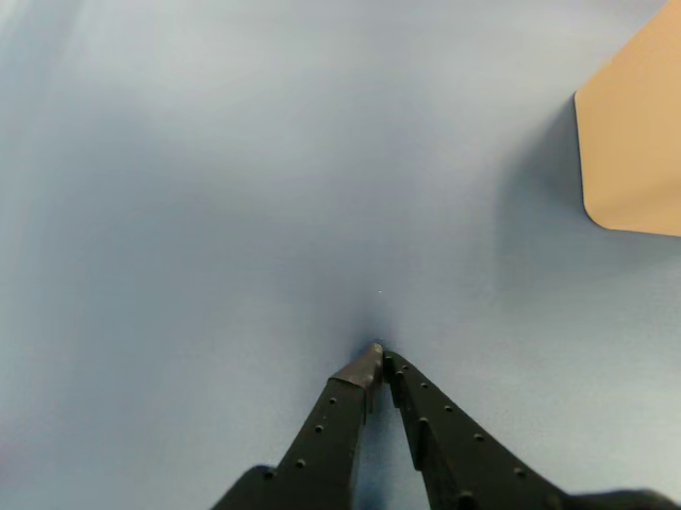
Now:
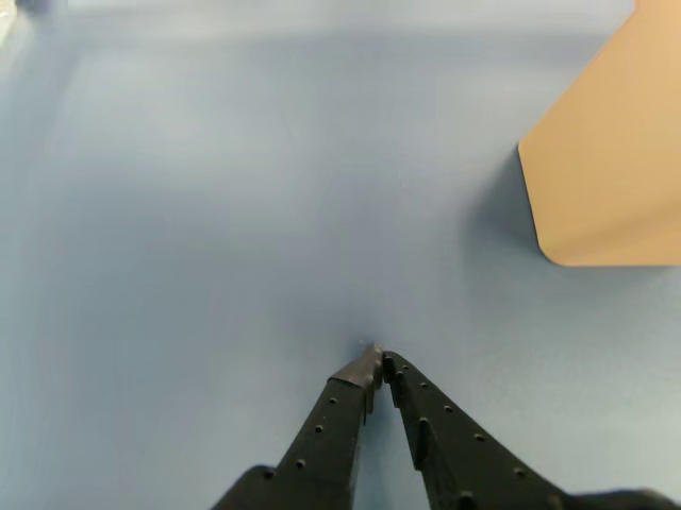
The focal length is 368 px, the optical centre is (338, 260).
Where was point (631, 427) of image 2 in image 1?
out of view
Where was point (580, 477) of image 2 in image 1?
out of view
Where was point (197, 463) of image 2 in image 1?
out of view
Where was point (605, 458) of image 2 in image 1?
out of view
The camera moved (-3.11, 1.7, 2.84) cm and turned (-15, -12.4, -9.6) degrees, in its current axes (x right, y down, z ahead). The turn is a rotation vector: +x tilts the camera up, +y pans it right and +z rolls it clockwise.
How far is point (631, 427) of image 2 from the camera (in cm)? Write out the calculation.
Same point in image 1: out of view, so can't triangulate
Depth by eye ≈ 13.5 cm
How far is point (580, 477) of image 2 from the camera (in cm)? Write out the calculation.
Same point in image 1: out of view, so can't triangulate
Depth by eye ≈ 13.1 cm
